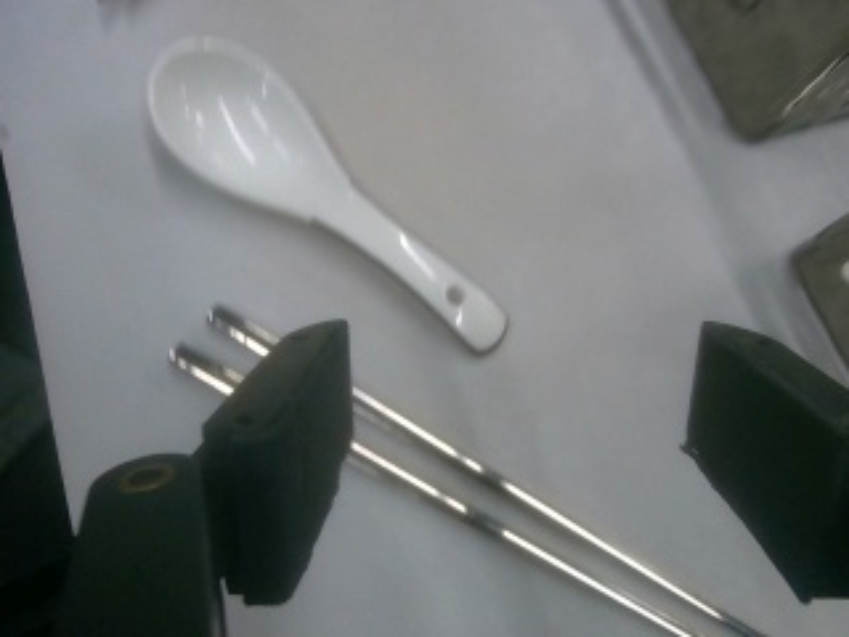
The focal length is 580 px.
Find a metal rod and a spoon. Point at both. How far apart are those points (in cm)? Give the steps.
Metal rod: at (245, 333), depth ~ 17.7 cm
Spoon: at (232, 123), depth ~ 18.3 cm
Offset across the image ~ 6.7 cm
Depth offset = 18.3 - 17.7 = 0.6 cm
Distance = sqrt(offset across the image**2 + depth offset**2) = sqrt(6.7**2 + 0.6**2) = 6.7 cm
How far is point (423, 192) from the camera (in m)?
0.20
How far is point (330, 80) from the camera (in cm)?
20.9
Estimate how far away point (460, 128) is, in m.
0.21
